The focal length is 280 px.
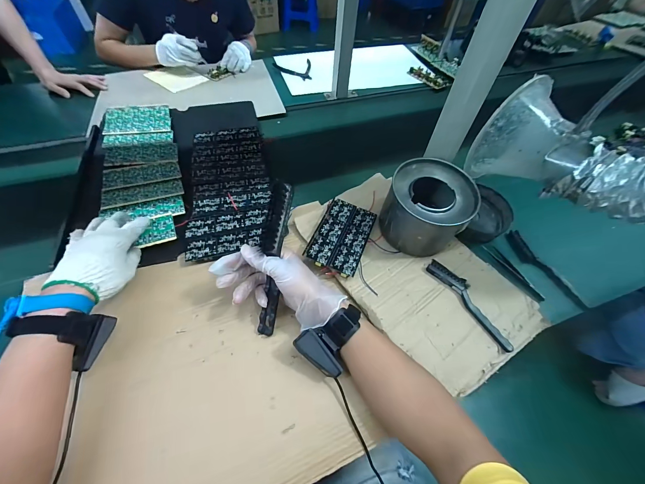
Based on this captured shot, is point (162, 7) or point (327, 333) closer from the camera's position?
point (327, 333)

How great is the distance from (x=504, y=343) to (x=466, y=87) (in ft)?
1.252

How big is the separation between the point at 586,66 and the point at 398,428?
1469mm

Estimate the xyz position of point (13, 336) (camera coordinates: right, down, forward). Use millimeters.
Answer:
(-344, 105, 307)

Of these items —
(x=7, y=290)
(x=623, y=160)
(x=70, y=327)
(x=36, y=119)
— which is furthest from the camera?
(x=36, y=119)

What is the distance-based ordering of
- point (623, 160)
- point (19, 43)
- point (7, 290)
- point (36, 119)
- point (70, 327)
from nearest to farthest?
point (70, 327) < point (623, 160) < point (7, 290) < point (19, 43) < point (36, 119)

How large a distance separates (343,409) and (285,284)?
183 mm

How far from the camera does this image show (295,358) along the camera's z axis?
39.6 cm

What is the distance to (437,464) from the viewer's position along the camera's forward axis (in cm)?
30.9

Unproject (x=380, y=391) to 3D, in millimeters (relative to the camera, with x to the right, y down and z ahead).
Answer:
(73, 187, 346)

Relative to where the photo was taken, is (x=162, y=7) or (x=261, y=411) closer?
(x=261, y=411)

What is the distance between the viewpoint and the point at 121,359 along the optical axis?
0.376 meters

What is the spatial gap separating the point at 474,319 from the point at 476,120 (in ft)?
1.045

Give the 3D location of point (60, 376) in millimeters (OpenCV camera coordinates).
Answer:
(-295, 151, 310)

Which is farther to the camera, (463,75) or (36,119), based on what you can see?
(36,119)

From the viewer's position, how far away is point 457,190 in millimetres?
464

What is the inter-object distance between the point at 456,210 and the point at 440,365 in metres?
0.239

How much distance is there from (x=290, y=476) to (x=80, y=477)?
0.241 metres

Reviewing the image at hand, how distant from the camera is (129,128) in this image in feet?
2.117

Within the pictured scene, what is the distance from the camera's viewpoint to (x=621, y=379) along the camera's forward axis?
1.028 meters

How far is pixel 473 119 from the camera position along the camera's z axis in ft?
1.452

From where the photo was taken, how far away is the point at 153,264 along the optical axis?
0.464 m

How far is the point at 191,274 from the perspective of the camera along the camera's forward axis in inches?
18.03
